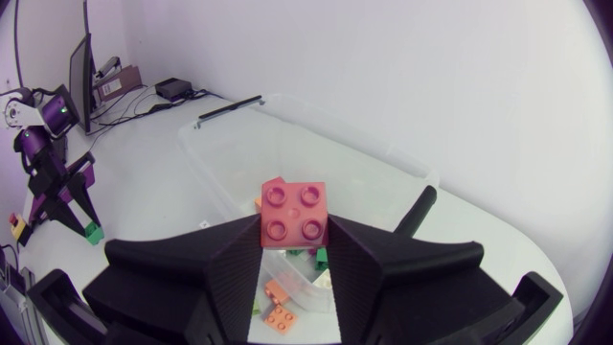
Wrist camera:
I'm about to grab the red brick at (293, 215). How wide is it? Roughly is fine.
Roughly 3 cm.

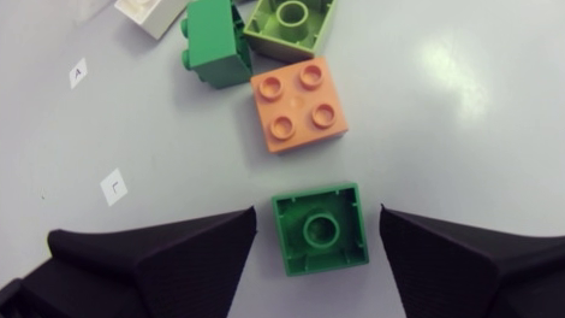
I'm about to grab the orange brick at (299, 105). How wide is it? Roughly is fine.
Roughly 3 cm.

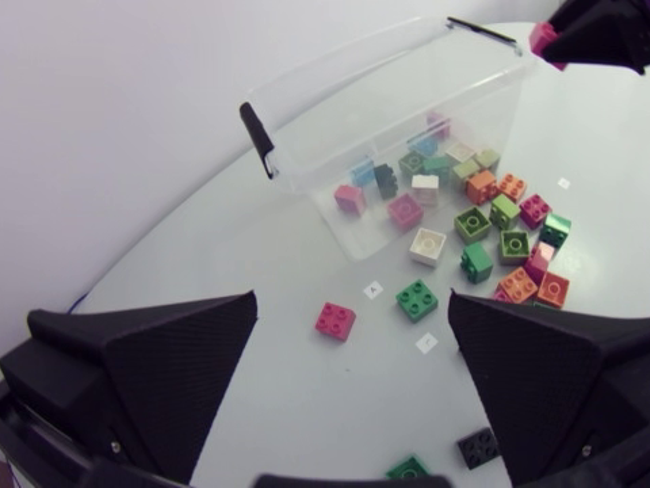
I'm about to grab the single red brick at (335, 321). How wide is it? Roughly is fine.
Roughly 4 cm.

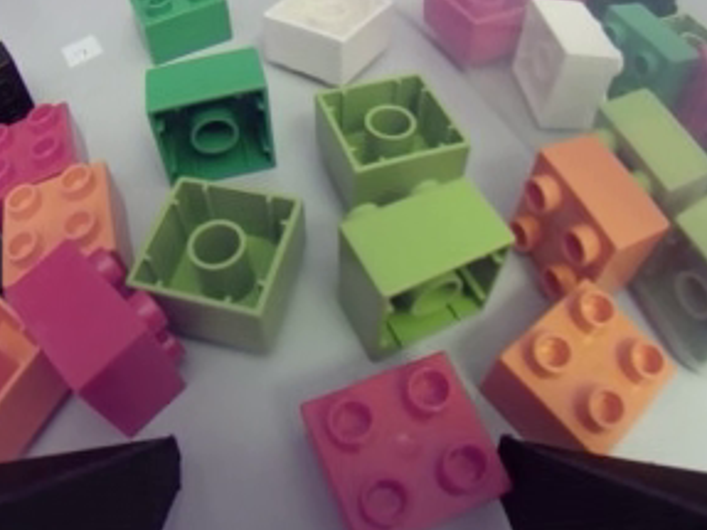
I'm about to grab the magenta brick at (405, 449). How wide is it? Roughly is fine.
Roughly 3 cm.

